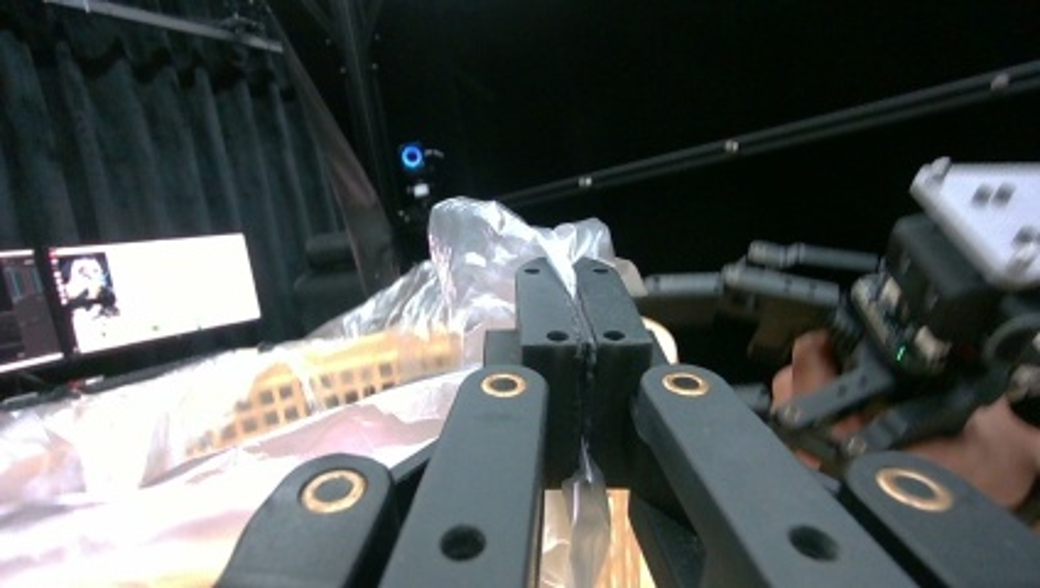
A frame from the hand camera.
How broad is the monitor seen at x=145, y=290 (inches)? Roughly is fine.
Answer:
13
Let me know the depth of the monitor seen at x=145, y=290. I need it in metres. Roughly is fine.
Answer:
1.82
